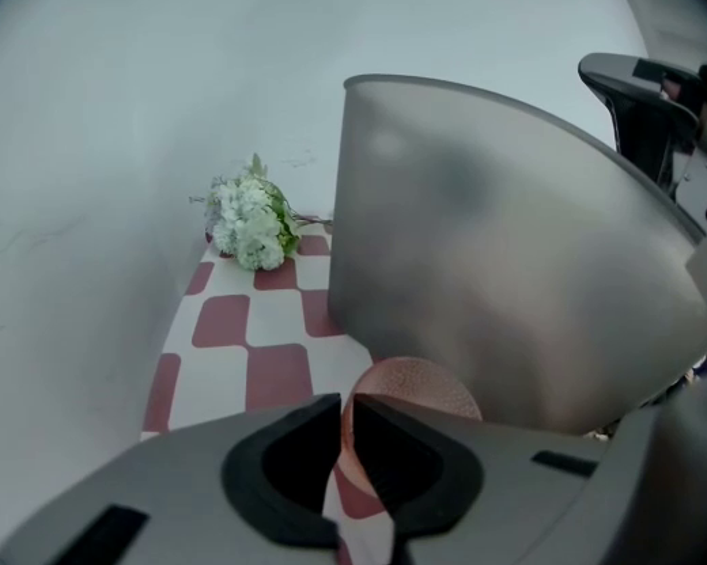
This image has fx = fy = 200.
Prompt: How far from the camera would you say point 192,380 is?
(1) 28.4 cm (2) 49.0 cm (3) 9.6 cm (4) 16.5 cm
Response: (4)

Prompt: please estimate depth for point 332,348
(1) 203.5 cm (2) 48.8 cm (3) 99.6 cm (4) 23.9 cm
Response: (4)

Prompt: Need depth of point 362,357 from the camera.
(1) 23.4 cm (2) 46.5 cm (3) 11.8 cm (4) 5.9 cm
Response: (1)

